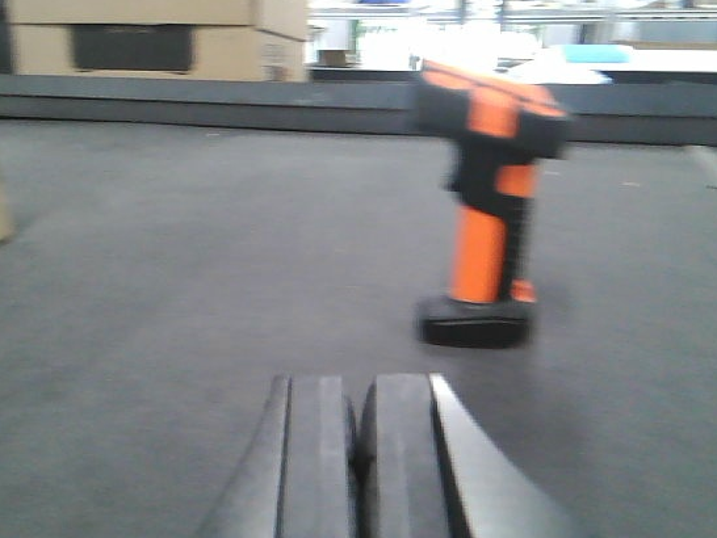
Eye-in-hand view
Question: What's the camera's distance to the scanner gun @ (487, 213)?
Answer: 0.422 m

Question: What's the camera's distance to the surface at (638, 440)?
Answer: 0.359 m

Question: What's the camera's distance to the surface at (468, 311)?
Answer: 0.444 m

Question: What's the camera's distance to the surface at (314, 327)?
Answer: 0.479 m

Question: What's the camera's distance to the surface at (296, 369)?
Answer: 0.428 m

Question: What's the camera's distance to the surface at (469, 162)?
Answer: 0.409 m

